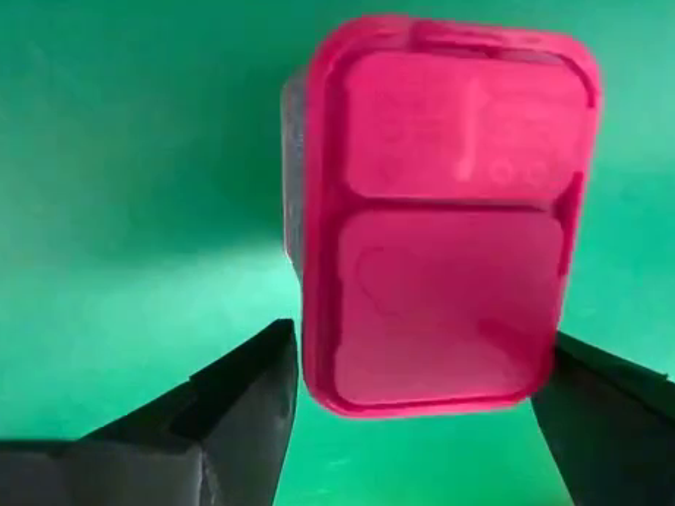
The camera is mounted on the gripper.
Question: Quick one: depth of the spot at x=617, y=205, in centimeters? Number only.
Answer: 18

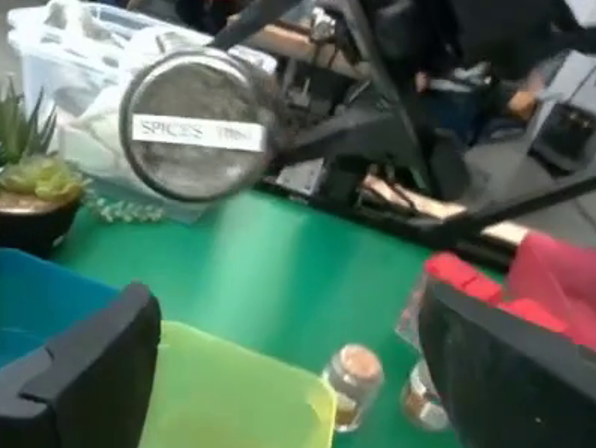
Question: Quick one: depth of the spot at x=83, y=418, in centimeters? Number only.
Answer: 6

